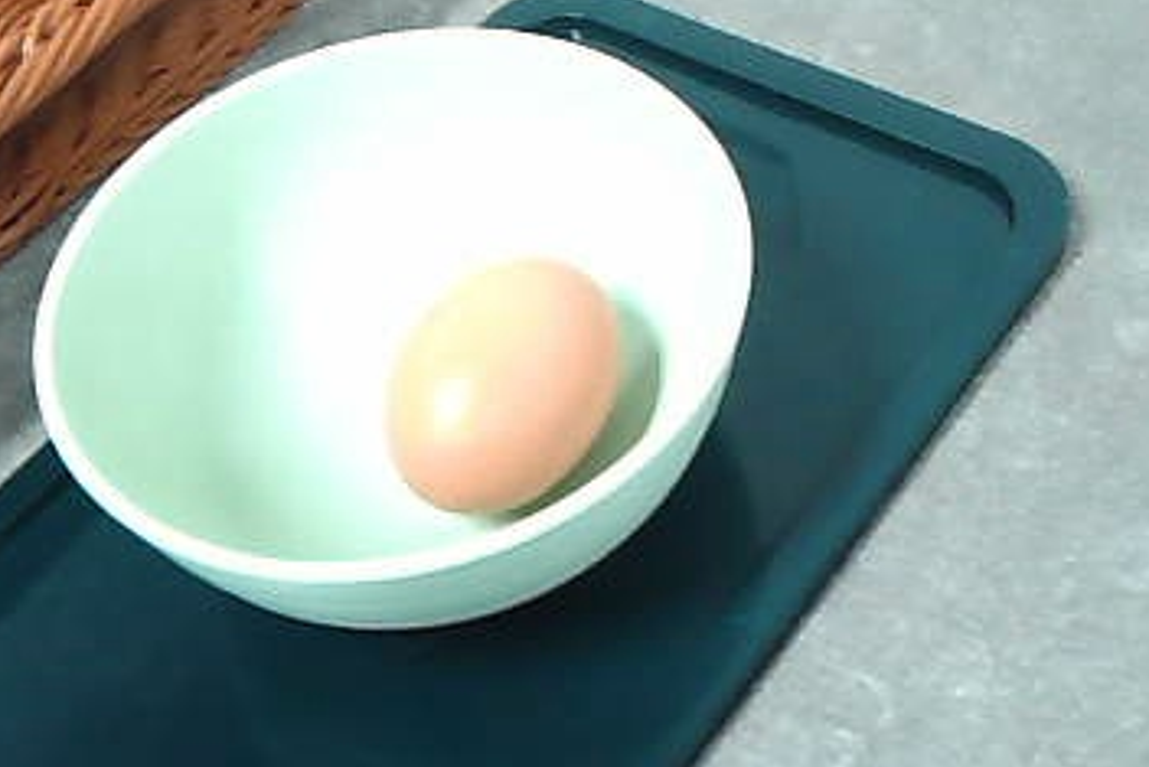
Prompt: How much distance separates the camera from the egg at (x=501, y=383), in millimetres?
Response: Approximately 277 mm

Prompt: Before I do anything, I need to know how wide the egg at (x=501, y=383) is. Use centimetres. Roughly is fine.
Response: Approximately 4 cm

